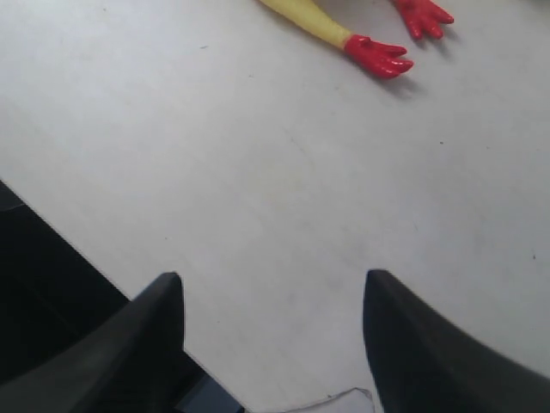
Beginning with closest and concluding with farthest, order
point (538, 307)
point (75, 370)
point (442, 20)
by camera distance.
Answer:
1. point (75, 370)
2. point (538, 307)
3. point (442, 20)

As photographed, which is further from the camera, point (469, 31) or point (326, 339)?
point (469, 31)

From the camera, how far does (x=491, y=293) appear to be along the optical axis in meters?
0.277

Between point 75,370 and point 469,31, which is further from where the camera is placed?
point 469,31

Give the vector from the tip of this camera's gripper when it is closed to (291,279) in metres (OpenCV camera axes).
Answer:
(0.012, 0.028, 0.161)

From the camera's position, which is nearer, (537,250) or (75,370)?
(75,370)

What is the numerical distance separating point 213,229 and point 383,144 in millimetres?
130

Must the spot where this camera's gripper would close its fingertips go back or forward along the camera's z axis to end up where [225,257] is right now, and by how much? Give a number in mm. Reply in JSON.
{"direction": "forward", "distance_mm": 165}

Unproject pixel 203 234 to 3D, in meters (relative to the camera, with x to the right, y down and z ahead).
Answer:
(-0.048, 0.031, 0.287)

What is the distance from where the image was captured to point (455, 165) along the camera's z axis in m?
0.289

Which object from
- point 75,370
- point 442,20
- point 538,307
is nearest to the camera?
point 75,370

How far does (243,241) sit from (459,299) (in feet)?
0.478

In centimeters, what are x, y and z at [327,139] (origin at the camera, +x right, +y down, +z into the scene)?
(3.7, -3.4, 29.3)

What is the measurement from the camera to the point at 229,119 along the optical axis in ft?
0.976

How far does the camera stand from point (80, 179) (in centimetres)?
29.5

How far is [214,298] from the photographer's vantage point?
281mm

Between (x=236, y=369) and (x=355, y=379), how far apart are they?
7.6cm

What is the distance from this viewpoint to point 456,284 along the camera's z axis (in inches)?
10.96

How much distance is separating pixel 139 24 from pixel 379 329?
0.283 m

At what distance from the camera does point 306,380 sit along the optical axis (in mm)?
273

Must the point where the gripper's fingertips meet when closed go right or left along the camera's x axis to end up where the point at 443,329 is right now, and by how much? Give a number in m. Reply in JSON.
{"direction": "right", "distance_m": 0.034}

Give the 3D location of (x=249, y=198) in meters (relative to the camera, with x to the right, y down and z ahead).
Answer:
(-0.017, 0.007, 0.290)

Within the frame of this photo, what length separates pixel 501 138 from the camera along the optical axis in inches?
11.42

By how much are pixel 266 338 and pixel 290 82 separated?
6.89 inches

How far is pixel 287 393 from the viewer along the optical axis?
0.894 feet

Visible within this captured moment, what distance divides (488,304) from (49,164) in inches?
12.17

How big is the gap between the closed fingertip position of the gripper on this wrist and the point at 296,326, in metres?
0.169
